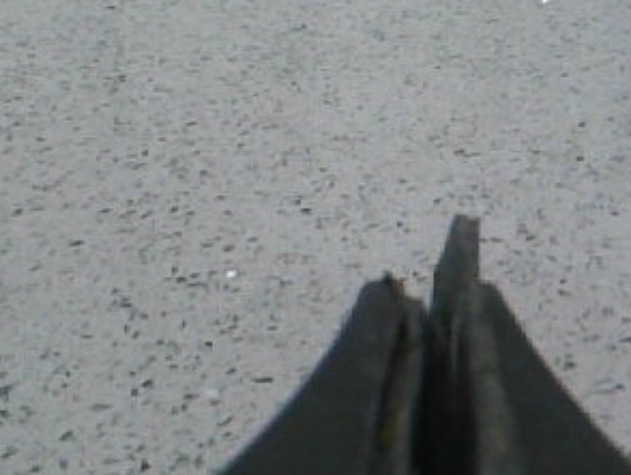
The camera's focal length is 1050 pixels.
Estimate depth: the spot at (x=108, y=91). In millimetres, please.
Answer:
322 millimetres
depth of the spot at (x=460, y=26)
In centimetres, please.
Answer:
36.1 centimetres
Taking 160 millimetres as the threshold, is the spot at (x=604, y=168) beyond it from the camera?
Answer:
Yep
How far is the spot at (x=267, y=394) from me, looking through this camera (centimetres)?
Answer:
21.3 centimetres
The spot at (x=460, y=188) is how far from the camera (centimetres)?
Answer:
27.4 centimetres
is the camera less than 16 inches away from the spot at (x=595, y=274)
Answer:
Yep
